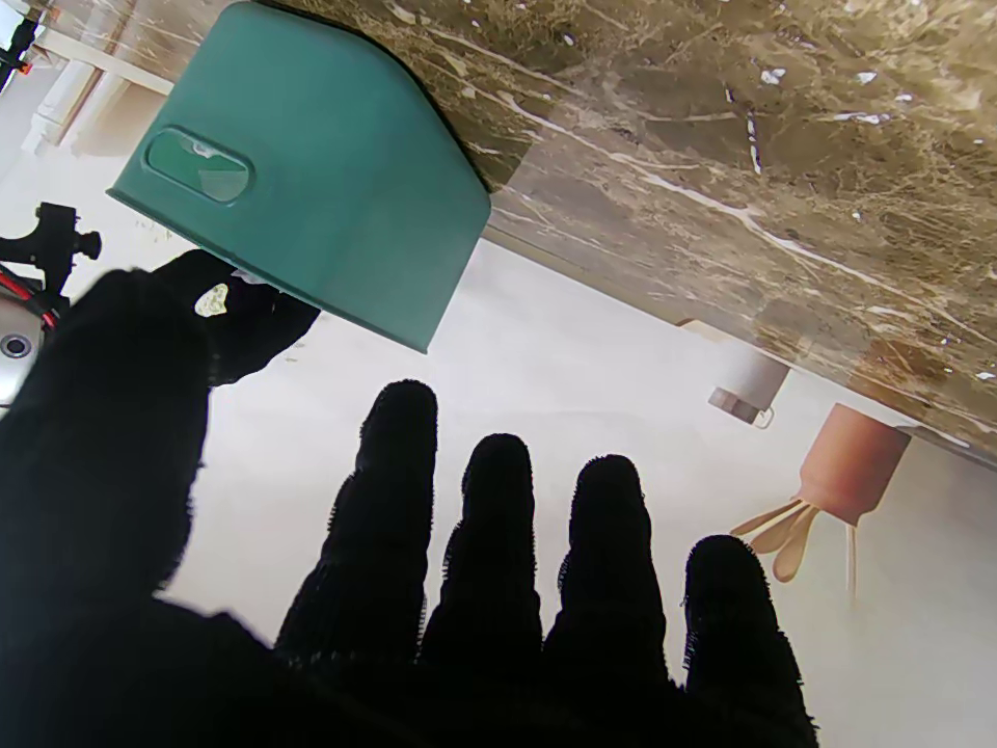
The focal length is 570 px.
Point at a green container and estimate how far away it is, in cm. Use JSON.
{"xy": [298, 164], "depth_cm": 30.6}
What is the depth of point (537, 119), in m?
0.304
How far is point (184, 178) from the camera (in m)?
0.315
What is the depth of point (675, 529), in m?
0.576
